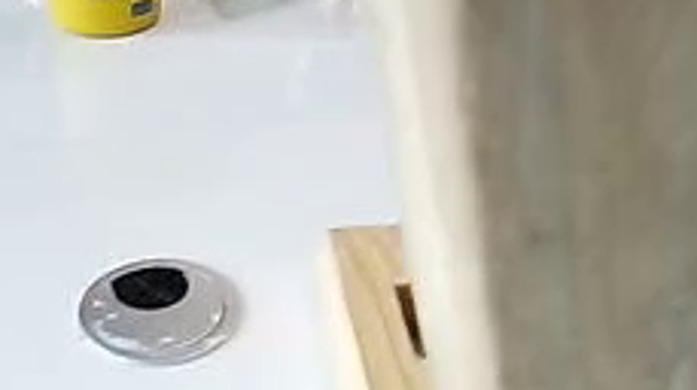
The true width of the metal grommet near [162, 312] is 0.05 metres.
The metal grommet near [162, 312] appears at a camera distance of 0.32 metres.
